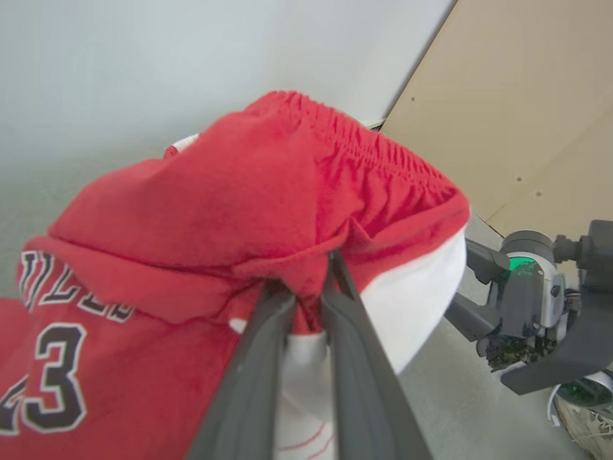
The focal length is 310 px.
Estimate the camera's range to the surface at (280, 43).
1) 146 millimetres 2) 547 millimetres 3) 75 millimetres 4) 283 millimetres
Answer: 2)
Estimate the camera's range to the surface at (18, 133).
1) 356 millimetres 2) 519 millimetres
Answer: 1)
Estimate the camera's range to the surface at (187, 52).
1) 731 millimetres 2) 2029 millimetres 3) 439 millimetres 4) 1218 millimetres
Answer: 3)
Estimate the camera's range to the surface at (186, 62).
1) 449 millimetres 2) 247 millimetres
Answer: 1)
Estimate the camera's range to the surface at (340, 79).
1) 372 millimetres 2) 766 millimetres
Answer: 2)
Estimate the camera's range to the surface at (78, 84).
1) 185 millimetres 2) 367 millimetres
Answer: 2)
